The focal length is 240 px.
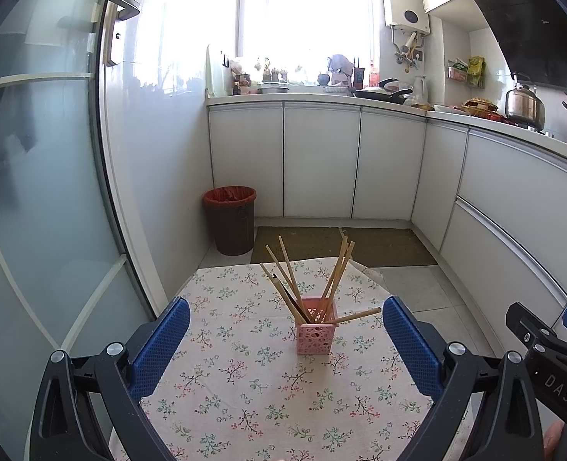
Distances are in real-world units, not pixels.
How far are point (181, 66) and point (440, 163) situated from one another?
1.30m

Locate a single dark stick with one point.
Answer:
[290,297]

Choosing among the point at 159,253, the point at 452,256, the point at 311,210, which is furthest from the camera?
the point at 311,210

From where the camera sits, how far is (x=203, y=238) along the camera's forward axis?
1195 millimetres

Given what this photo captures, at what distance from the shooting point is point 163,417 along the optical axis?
28.6 centimetres

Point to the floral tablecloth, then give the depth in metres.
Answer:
(249, 398), 0.348 metres

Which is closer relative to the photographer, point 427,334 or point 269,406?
point 427,334

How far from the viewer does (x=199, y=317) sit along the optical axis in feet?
1.71

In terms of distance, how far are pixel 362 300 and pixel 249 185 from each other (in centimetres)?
95.0

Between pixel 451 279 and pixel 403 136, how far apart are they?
0.81m

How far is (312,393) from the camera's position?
1.174 feet

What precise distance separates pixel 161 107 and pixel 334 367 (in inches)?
36.20

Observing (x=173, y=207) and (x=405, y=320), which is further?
(x=173, y=207)

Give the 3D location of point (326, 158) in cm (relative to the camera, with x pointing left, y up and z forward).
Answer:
(-23.0, 38.9, 122.7)

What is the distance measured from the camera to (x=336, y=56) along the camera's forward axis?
119.4 cm

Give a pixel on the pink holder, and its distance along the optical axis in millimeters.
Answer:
[314,334], 403 millimeters

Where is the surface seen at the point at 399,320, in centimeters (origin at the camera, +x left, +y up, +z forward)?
(-5.2, -4.0, 9.3)

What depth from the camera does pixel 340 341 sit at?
1.517ft

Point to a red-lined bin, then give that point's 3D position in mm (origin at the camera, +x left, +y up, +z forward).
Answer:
(230, 221), at (251, 45, 1109)

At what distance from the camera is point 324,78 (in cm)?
150.3

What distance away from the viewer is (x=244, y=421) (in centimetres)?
30.6
